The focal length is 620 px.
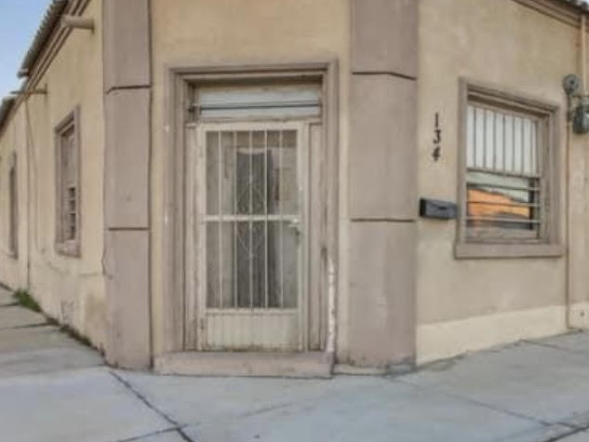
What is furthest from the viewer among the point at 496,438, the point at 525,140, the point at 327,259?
the point at 525,140

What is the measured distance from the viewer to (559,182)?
6.98 meters

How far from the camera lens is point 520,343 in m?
6.49

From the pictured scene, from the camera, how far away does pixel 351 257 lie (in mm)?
5534

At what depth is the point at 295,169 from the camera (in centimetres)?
587

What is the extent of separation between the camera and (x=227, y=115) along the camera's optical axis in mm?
6047

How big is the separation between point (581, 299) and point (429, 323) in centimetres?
263

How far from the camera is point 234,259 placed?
5.99m

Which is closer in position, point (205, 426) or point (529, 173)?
point (205, 426)

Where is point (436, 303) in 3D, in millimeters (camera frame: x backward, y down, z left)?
(-5882, 802, -1379)

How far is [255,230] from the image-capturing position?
235 inches

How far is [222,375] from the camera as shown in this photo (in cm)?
557

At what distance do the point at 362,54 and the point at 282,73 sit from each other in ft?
2.46

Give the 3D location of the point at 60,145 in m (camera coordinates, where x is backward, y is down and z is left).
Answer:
(-9.28, -1.05, 3.22)

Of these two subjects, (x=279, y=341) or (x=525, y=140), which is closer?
(x=279, y=341)

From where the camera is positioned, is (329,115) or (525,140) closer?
(329,115)

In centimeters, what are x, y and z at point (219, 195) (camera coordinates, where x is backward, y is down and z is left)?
(-602, -23, 69)

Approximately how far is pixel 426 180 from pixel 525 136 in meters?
1.92

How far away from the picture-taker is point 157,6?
5.97 meters

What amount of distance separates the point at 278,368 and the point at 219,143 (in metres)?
2.15

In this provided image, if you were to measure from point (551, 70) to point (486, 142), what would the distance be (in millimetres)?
1383

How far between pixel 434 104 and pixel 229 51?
6.42 ft

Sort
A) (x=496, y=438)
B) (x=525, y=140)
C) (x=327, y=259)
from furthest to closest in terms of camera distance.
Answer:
(x=525, y=140) > (x=327, y=259) > (x=496, y=438)
